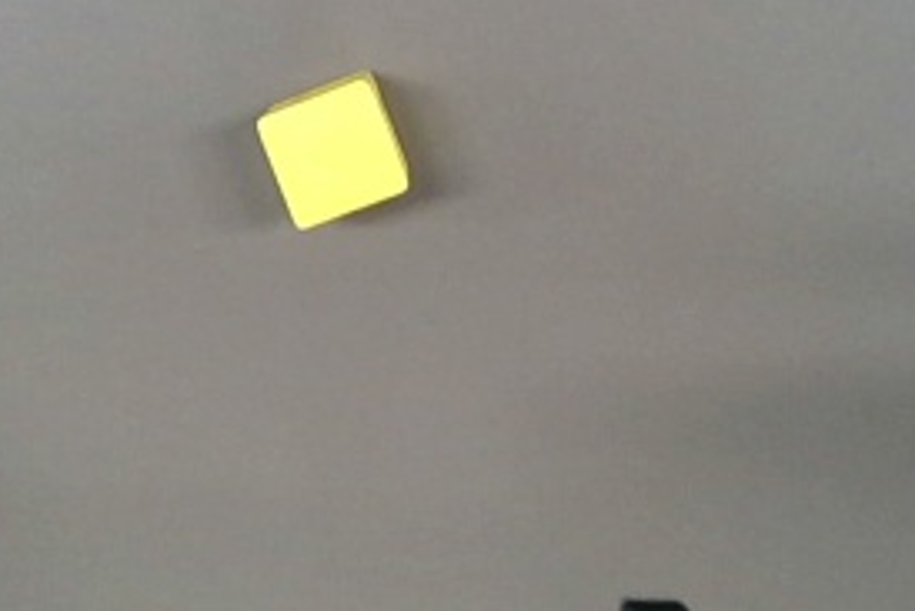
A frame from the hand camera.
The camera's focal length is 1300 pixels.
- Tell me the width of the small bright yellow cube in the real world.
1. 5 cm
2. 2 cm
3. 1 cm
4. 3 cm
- 1
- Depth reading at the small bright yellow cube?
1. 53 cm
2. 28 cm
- 1
